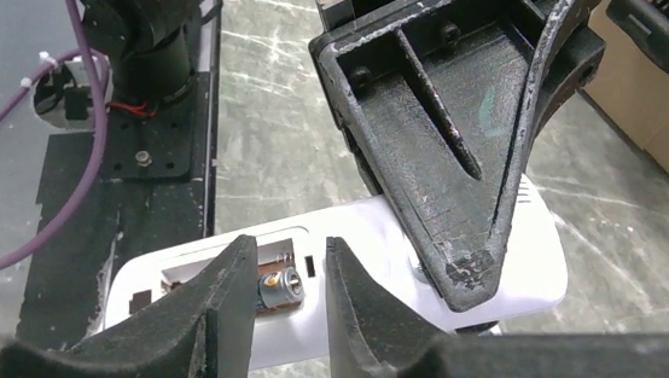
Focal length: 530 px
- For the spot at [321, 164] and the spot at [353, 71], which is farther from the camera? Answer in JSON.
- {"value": "spot at [321, 164]"}
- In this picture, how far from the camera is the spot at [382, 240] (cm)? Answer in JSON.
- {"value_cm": 15.3}
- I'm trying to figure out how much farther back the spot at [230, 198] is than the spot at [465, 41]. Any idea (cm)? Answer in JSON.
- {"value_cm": 23.8}
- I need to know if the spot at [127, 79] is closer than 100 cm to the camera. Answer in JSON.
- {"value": true}
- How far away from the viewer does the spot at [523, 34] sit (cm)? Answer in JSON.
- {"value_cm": 16.2}
